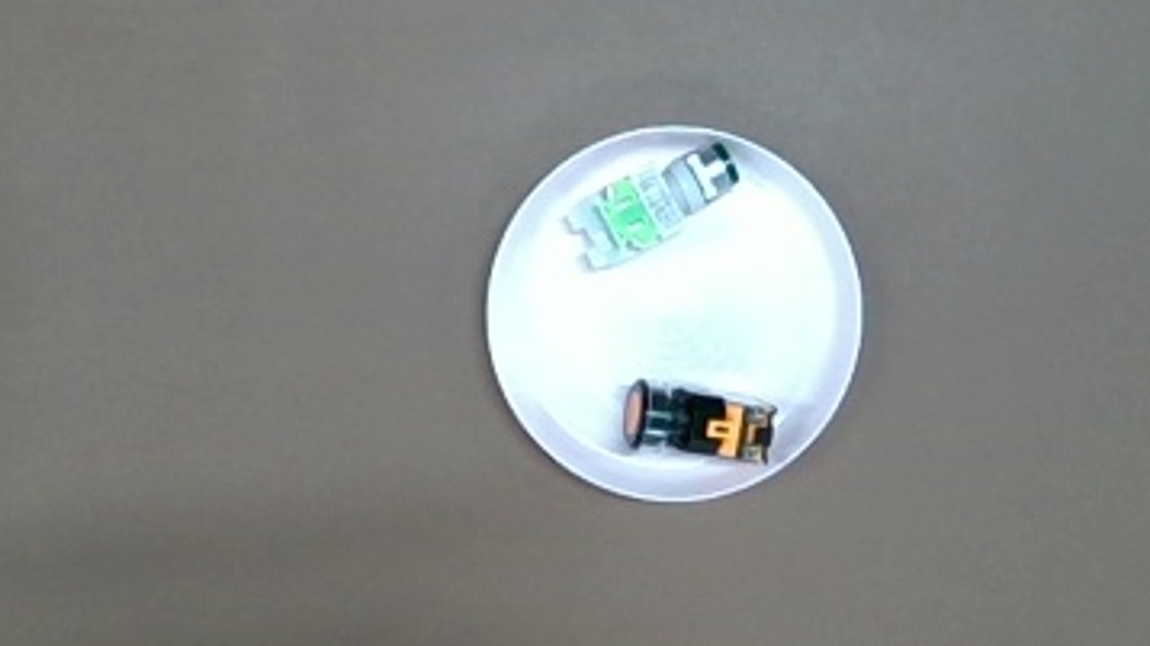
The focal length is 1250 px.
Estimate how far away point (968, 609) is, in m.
0.629
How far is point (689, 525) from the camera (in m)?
0.630
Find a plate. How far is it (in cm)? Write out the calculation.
Location: (743, 306)
Endpoints: (486, 313), (859, 313)
Size in the image = 859 - 486 = 373 px
Physical size ≈ 18.5 cm
Distance = focal length × physical size / size in the image = 1250 × 18.5 / 373 = 62.0 cm
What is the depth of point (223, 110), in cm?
63.0
